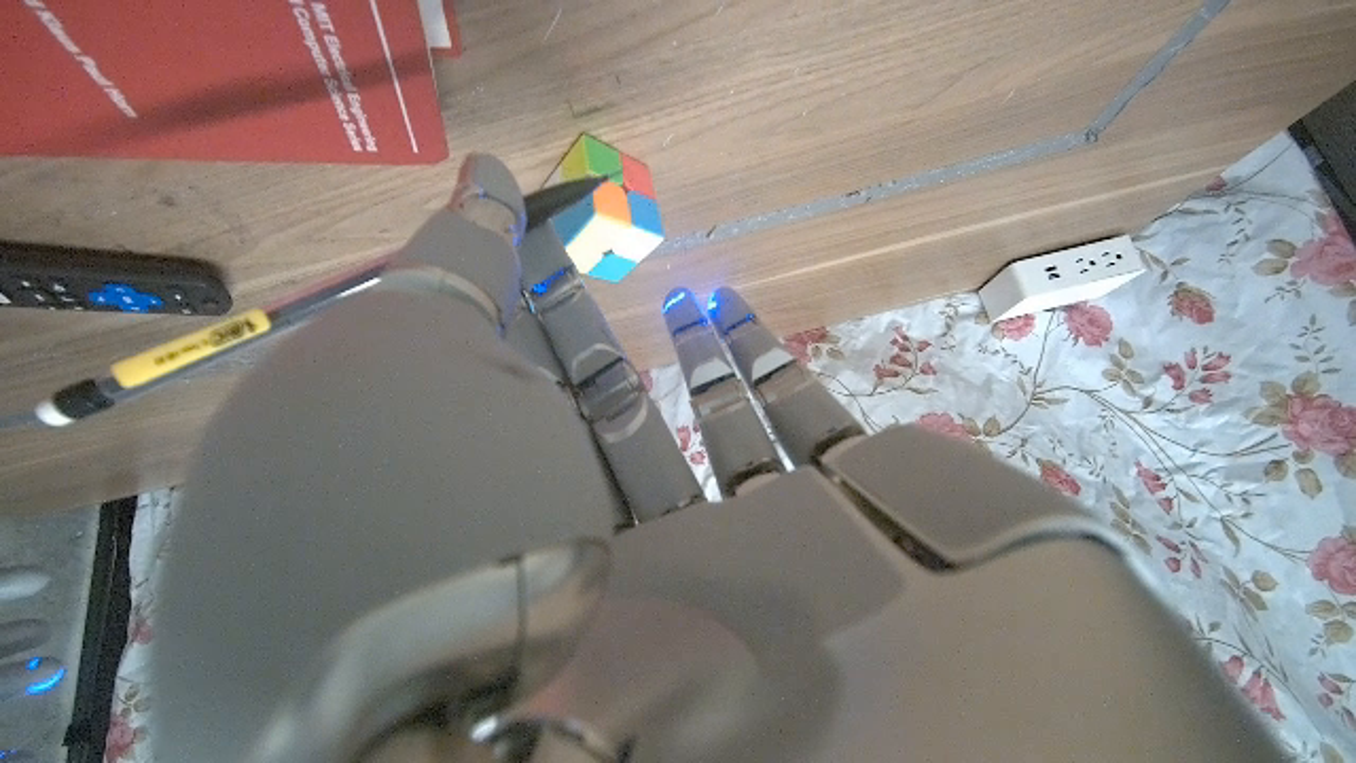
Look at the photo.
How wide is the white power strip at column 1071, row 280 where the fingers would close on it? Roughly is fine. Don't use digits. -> six centimetres
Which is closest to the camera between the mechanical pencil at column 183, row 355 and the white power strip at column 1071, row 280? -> the mechanical pencil
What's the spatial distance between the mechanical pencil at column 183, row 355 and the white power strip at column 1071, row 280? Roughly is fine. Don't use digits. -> seventy-one centimetres
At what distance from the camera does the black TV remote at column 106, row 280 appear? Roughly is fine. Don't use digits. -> twenty-six centimetres
